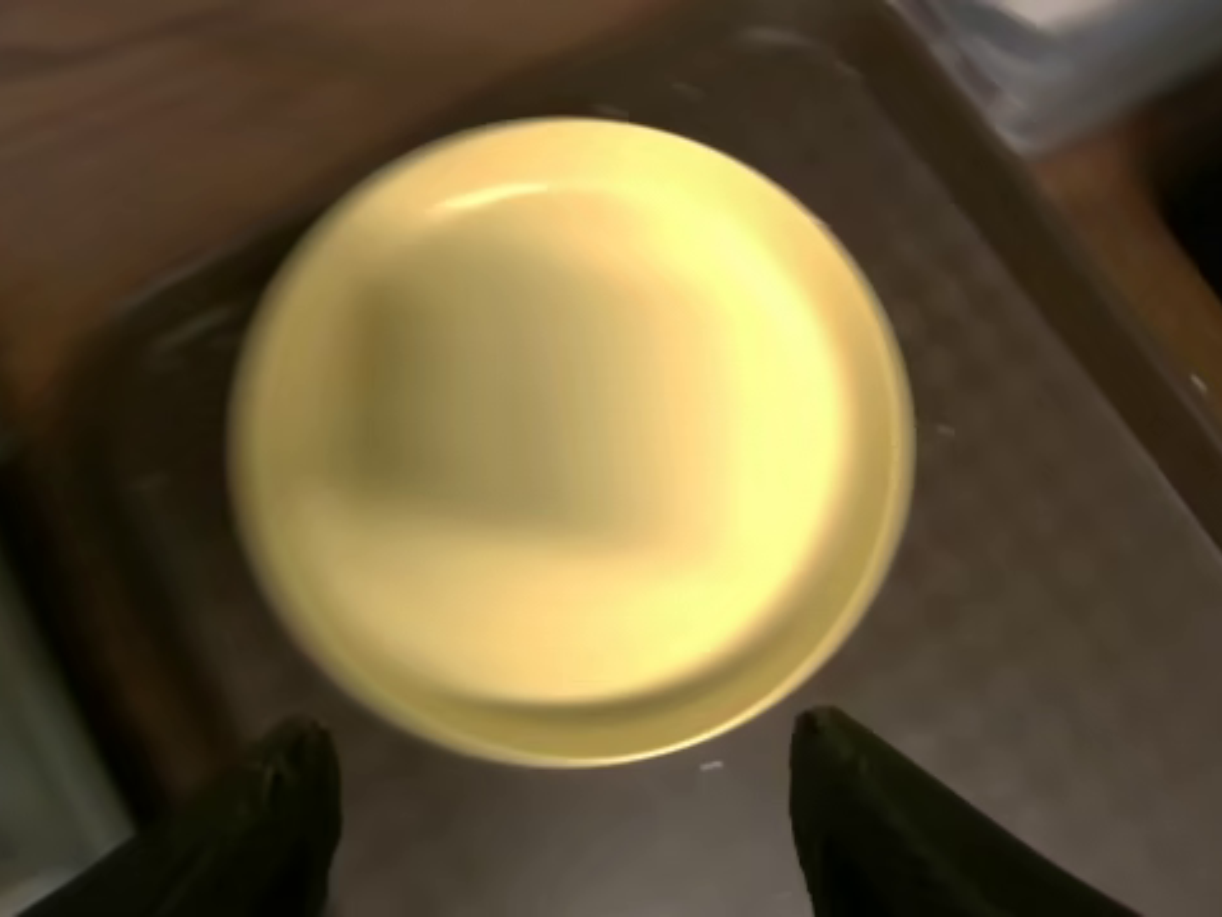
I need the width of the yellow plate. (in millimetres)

198 millimeters

